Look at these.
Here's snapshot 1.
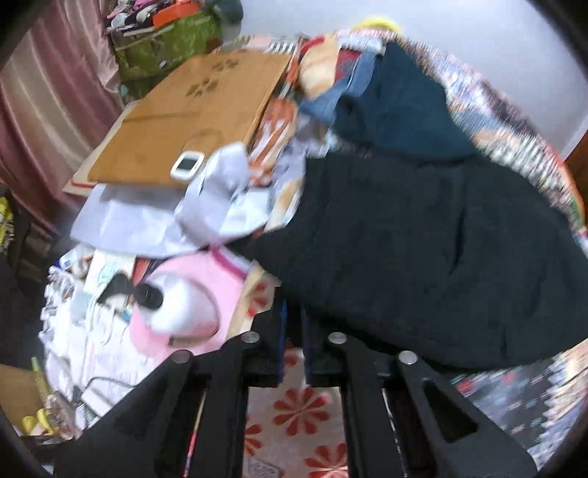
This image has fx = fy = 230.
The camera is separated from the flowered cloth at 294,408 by 12.8 centimetres.
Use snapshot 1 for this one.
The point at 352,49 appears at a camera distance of 39.7 centimetres.
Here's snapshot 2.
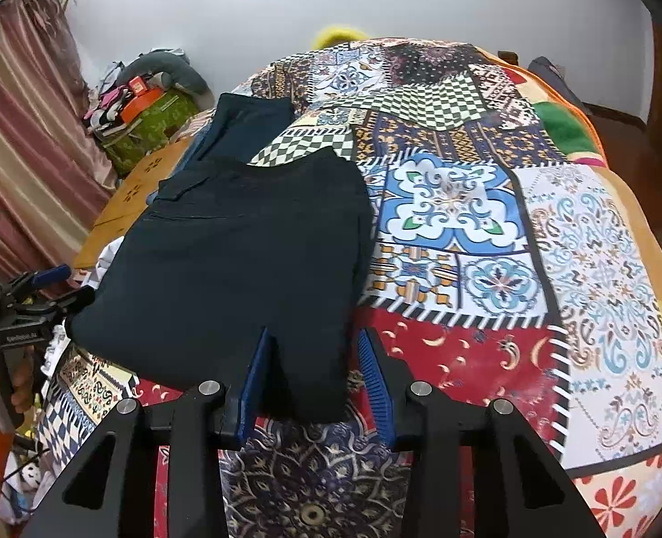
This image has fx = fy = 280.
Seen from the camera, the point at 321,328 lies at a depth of 13.7 centimetres.
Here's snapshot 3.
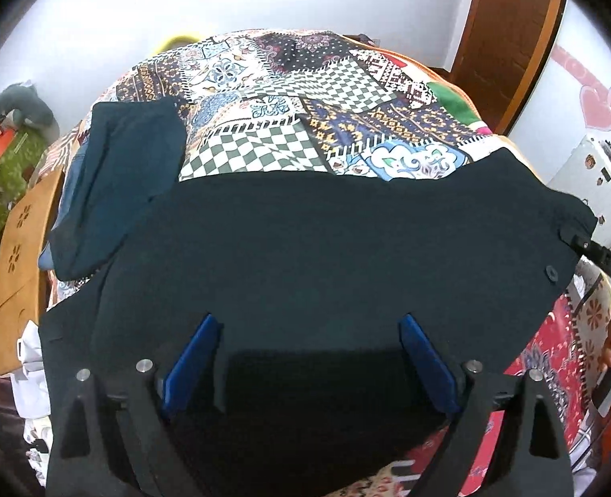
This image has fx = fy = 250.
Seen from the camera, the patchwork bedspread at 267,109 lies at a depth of 27.8 centimetres.
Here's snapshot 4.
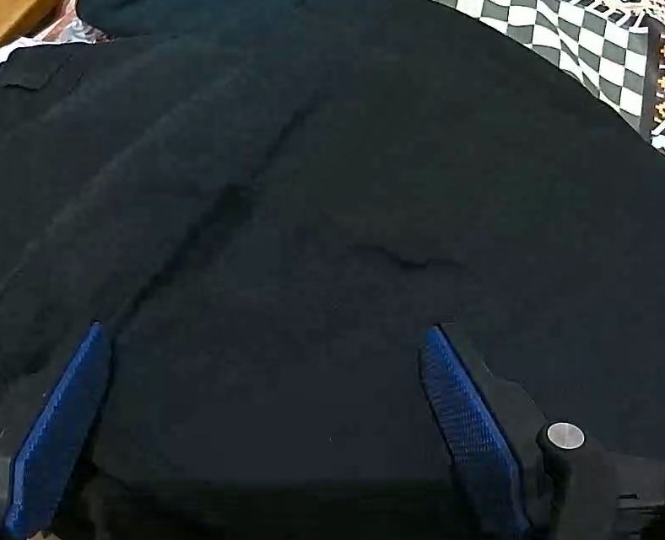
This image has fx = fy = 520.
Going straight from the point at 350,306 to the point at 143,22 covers 30.3 centimetres.
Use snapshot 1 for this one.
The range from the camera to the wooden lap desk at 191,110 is 34.7 centimetres.
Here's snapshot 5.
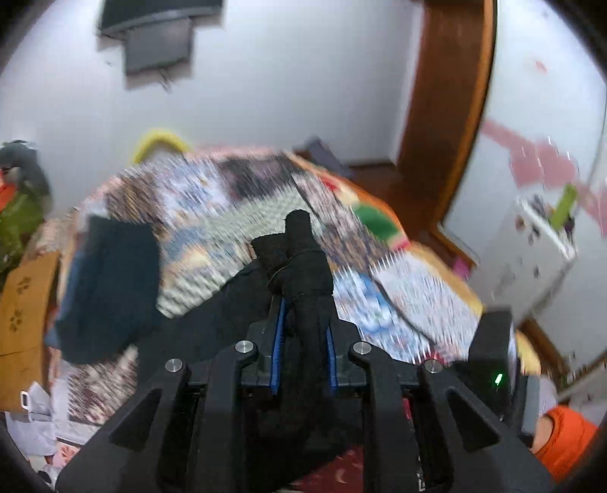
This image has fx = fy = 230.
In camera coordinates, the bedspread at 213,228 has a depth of 43.7 centimetres.
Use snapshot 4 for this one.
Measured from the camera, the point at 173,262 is 13.7 centimetres away.
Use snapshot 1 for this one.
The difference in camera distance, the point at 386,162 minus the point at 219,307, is -4.8 centimetres.
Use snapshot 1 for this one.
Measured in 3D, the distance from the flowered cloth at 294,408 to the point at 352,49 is 65.8 centimetres.
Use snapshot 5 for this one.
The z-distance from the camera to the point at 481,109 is 79.7 centimetres.
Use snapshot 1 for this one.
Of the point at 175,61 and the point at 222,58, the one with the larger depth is the point at 175,61.
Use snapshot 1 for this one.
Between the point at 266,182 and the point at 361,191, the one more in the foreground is the point at 361,191.
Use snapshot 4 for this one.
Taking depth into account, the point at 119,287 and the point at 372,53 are 12.7 centimetres apart.
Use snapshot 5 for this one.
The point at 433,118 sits 160.6 centimetres from the camera.
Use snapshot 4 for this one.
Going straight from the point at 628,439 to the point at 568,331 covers 3.4 centimetres.
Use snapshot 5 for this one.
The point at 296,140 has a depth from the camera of 162.9 centimetres.
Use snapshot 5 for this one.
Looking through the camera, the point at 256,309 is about 20.8 centimetres away.
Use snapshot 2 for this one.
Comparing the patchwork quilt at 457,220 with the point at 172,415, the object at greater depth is the patchwork quilt at 457,220.
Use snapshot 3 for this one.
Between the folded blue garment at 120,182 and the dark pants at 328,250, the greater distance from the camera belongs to the folded blue garment.
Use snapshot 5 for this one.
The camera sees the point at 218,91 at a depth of 111.4 centimetres.
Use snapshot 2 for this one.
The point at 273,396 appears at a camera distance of 11.7 centimetres.
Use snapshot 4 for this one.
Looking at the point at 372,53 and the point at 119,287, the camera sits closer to the point at 119,287.
